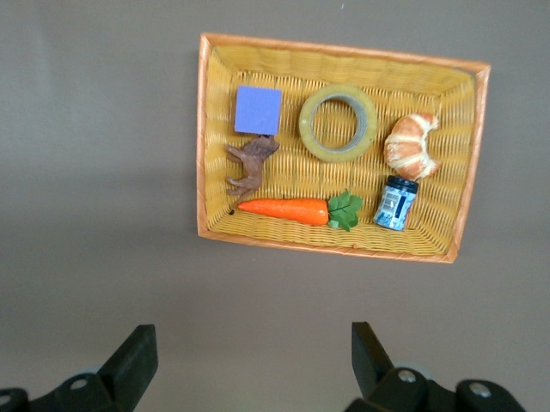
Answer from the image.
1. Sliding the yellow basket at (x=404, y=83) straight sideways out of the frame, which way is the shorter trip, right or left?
Right.
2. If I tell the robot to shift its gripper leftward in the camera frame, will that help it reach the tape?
No.
